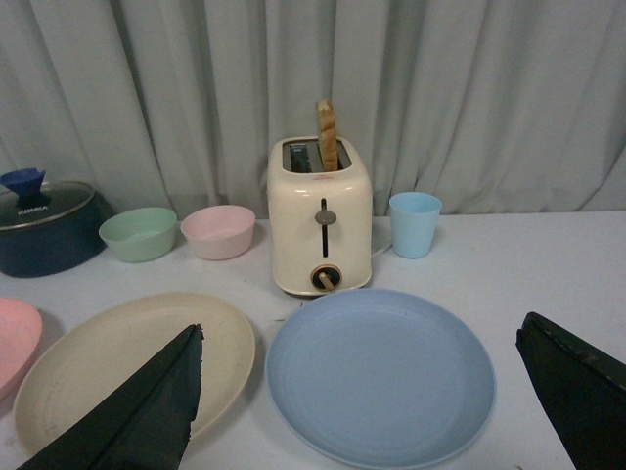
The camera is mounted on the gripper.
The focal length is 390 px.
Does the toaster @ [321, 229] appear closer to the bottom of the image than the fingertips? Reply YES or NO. NO
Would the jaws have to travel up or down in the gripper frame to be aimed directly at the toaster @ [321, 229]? down
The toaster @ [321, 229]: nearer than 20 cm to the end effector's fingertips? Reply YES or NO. NO
